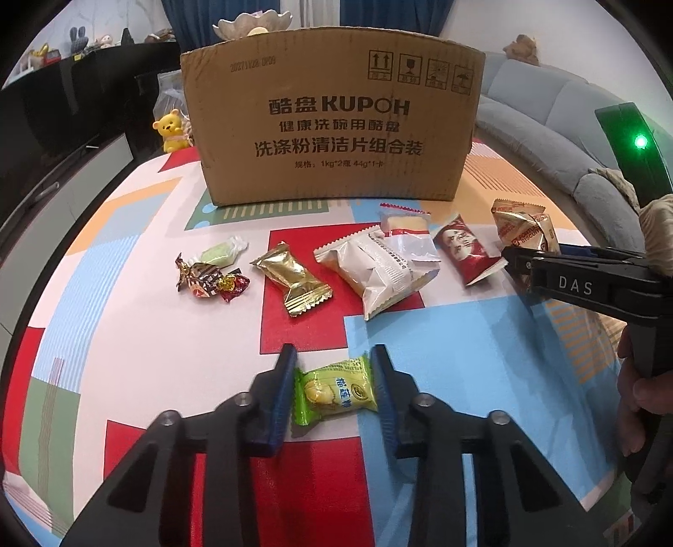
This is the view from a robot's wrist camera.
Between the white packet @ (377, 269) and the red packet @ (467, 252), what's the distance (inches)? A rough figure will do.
3

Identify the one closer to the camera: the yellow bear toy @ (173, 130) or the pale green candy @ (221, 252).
pale green candy

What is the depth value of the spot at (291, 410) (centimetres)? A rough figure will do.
10

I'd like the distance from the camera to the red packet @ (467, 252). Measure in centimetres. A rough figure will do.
16

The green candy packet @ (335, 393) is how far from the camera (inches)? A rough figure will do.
4

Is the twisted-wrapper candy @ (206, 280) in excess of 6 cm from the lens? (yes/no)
Yes.

